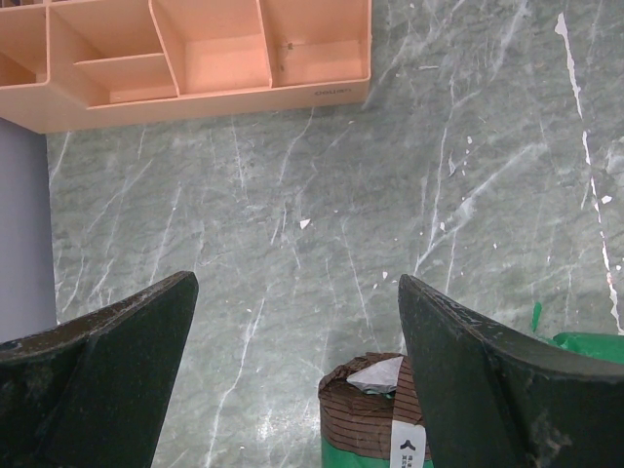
depth to the spot at [359, 377]:
0.259 metres
nearer the camera, the spot at [409, 329] or the spot at [375, 64]:
the spot at [409, 329]
farther from camera (the spot at [527, 288] vs the spot at [65, 395]):
the spot at [527, 288]
distance camera to the spot at [25, 168]:
0.360 metres
depth of the spot at [466, 280]:
0.336 metres
Euclidean distance the spot at [359, 377] to the spot at [409, 329]:
0.140 metres
